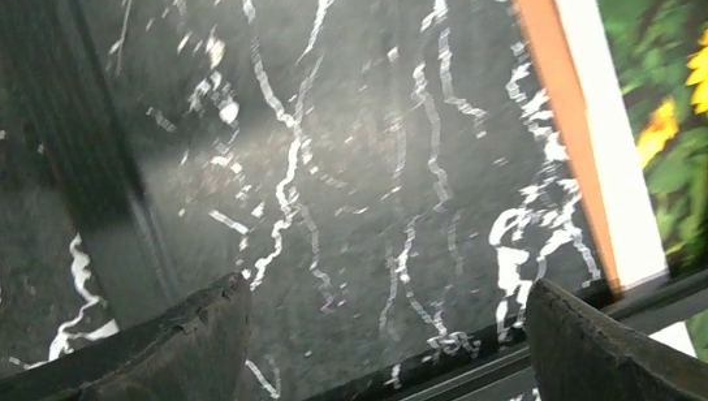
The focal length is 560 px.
<question>The surface at 549,373 or the surface at 39,30, which one's closer?</question>
<answer>The surface at 549,373.</answer>
<question>Along the viewing direction, how far away is the surface at 677,255 in inches? Roughly is fine.</question>
<answer>13 inches.</answer>
<question>Who is nearer to the camera, the surface at 375,9 or the surface at 634,22?</question>
<answer>The surface at 375,9.</answer>
<question>What's the camera's distance to the surface at 259,302 in inches? Roughly is fine.</question>
<answer>10 inches.</answer>
<question>How far does the surface at 301,236 lie from the point of view of this shot in inches? Roughly is fine.</question>
<answer>10 inches.</answer>
<question>how far between the surface at 301,236 and the surface at 375,9
(Unit: inches) Roughly is fine.</question>
<answer>4 inches.</answer>
